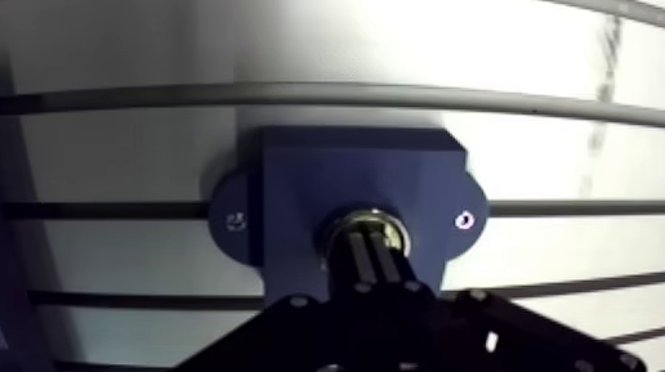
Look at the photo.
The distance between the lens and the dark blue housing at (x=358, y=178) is 17.9 cm.
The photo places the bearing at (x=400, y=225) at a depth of 18.1 cm.
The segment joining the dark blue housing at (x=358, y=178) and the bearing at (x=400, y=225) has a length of 2.3 cm.
